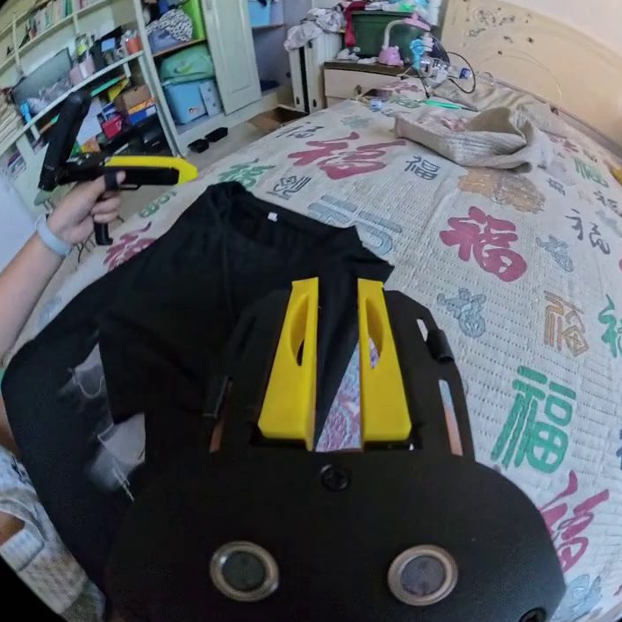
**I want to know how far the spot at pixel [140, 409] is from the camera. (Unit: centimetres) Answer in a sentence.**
In camera coordinates, the spot at pixel [140, 409] has a depth of 22.5 centimeters.

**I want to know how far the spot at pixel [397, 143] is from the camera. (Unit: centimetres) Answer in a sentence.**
In camera coordinates, the spot at pixel [397, 143] has a depth of 42.9 centimeters.

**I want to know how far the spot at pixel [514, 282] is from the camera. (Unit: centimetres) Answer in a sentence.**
In camera coordinates, the spot at pixel [514, 282] has a depth of 24.0 centimeters.

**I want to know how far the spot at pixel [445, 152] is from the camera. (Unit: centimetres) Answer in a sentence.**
In camera coordinates, the spot at pixel [445, 152] has a depth of 37.4 centimeters.

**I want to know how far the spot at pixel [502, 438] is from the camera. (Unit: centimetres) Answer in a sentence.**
In camera coordinates, the spot at pixel [502, 438] has a depth of 16.6 centimeters.

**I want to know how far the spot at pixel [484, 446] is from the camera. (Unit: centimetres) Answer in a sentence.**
In camera coordinates, the spot at pixel [484, 446] has a depth of 16.7 centimeters.

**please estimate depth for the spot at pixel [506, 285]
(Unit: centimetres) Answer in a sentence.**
The distance from the camera to the spot at pixel [506, 285] is 24.0 centimeters.

